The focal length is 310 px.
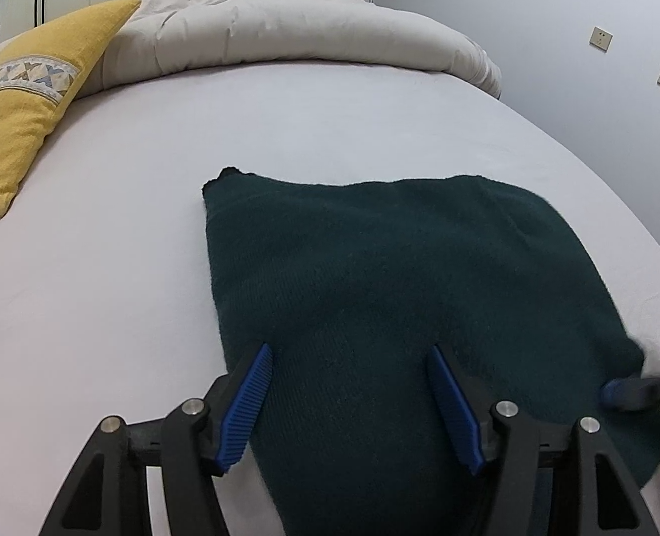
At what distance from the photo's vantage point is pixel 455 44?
507 millimetres

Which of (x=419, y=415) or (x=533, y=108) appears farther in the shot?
(x=533, y=108)

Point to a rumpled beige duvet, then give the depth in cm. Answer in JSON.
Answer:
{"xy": [289, 32], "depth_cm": 42.6}

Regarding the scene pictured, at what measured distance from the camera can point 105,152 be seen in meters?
0.256

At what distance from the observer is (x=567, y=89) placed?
0.794 meters

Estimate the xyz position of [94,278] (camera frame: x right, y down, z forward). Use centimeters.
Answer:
(-16.2, 0.7, 16.3)

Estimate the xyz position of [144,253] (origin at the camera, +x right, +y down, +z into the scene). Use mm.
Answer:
(-128, -10, 181)

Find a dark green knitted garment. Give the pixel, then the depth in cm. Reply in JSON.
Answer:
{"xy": [399, 281], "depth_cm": 13.7}

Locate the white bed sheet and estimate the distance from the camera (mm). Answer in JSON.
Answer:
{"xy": [98, 246], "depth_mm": 179}

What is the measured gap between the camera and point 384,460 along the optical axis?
0.290 feet

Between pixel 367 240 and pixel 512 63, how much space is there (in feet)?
4.941

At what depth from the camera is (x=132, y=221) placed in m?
0.199

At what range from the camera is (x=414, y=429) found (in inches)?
3.72

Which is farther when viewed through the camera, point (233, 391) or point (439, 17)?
point (439, 17)

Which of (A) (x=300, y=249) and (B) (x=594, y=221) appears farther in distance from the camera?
(B) (x=594, y=221)

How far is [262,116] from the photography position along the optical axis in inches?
12.53

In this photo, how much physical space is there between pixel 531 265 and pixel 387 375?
116mm

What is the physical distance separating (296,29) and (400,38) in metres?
0.214

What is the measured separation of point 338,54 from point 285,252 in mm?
526

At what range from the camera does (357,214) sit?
0.581 feet

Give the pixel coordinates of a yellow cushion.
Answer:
(18, 116)
